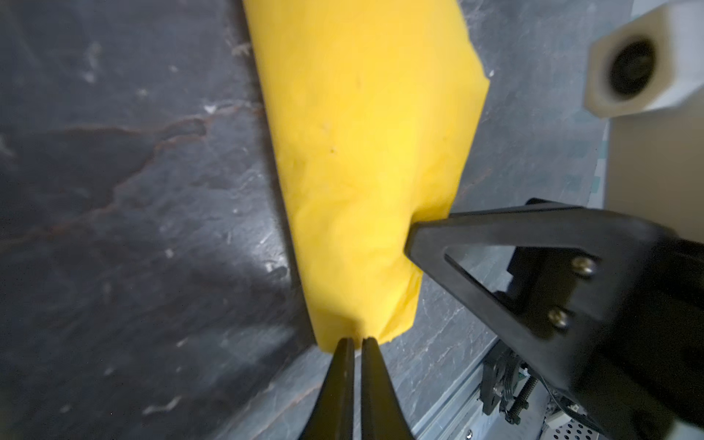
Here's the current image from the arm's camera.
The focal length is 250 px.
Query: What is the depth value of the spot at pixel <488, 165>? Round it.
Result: 0.17 meters
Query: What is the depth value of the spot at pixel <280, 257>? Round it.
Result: 0.09 meters
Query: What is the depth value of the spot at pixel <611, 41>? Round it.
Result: 0.10 meters
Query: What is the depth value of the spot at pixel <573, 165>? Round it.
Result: 0.32 meters
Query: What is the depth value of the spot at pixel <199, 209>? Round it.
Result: 0.07 meters
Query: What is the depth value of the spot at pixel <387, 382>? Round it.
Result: 0.07 meters
